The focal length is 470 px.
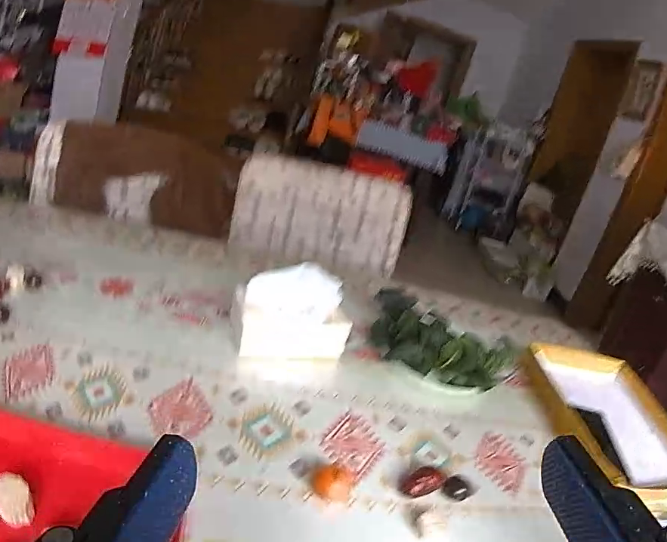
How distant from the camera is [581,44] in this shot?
336.2 centimetres

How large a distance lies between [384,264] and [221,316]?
0.600m

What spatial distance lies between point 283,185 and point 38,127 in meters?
2.116

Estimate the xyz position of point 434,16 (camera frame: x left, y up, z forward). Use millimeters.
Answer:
(-1019, 2744, 4361)

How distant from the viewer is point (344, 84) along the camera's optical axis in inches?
113.63

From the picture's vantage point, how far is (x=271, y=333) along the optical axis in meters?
0.560

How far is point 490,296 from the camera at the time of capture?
301.1 centimetres

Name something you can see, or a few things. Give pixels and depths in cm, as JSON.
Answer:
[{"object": "red tray", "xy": [32, 458], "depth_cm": 33.0}, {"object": "dark fruit", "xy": [457, 488], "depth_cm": 42.1}, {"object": "red date", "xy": [419, 481], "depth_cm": 41.4}]

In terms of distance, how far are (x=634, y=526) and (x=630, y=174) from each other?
3.193m

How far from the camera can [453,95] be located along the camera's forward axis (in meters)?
4.723

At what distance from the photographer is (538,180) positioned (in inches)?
154.60

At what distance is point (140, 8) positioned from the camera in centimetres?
237.6

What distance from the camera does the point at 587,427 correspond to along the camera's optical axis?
0.566 m

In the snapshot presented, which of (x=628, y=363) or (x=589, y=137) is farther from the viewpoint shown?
(x=589, y=137)

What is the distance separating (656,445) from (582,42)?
399.9cm

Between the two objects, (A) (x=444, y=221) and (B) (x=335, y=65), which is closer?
(B) (x=335, y=65)

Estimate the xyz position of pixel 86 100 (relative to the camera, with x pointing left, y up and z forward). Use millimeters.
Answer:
(1434, 1007, 2289)
